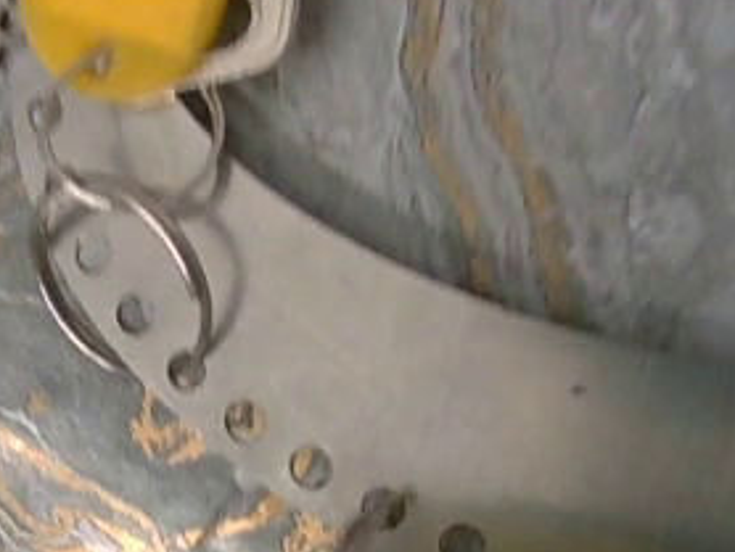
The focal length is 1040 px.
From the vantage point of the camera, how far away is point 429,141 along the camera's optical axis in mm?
104

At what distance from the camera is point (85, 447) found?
116 mm

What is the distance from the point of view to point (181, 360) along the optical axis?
109 millimetres

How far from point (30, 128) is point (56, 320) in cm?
2.2

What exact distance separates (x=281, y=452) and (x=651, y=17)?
0.05 metres

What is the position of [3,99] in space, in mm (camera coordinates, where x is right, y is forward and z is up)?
(-42, 117, 21)

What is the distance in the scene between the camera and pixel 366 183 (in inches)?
4.18

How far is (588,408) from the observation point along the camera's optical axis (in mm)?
99

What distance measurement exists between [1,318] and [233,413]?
0.03 meters

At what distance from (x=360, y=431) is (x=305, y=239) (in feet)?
0.07

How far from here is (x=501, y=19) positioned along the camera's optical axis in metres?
0.10

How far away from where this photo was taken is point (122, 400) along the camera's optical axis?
0.375ft

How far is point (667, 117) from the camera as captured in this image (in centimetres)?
9.9

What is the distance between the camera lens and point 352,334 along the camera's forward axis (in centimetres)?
10.3

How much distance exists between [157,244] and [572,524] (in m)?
0.05

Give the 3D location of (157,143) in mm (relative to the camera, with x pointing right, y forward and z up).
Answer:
(-22, 109, 14)

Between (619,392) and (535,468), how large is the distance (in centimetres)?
1.0

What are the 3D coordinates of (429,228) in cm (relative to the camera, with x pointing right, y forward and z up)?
(0.6, 10.4, 0.4)
